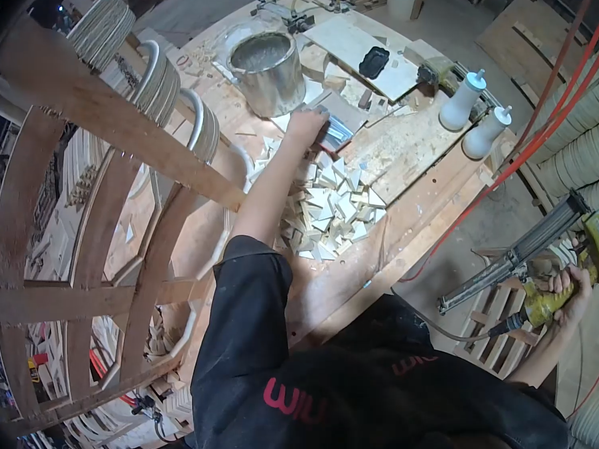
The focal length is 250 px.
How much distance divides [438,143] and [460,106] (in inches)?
4.24

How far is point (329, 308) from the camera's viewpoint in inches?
19.21

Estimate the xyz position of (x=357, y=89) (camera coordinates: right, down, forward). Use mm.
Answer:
(151, -374, 595)

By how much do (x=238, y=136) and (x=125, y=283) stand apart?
468 millimetres

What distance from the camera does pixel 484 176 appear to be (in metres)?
0.510

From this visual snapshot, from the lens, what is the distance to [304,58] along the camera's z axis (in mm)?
590

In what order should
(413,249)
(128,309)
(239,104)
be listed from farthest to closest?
(239,104) > (413,249) > (128,309)

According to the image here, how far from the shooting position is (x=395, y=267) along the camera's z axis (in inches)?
20.70

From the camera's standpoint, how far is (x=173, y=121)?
2.371ft

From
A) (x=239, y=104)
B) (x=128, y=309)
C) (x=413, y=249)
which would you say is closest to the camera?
(x=128, y=309)

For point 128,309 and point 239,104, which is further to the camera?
point 239,104

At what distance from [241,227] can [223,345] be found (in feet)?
0.500

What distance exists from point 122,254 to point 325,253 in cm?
67.9

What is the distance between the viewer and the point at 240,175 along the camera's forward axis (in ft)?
1.919

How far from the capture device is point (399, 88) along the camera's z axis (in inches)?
21.38

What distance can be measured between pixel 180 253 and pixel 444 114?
2.505ft

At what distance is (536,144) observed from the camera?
301 mm

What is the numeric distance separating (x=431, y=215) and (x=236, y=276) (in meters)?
0.439

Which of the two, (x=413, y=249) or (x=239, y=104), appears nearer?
(x=413, y=249)

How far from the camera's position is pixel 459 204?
0.519 metres

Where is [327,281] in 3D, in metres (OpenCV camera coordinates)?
(0.059, 0.118, 0.505)

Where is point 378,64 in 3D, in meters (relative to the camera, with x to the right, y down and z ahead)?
(0.200, -0.435, 0.538)
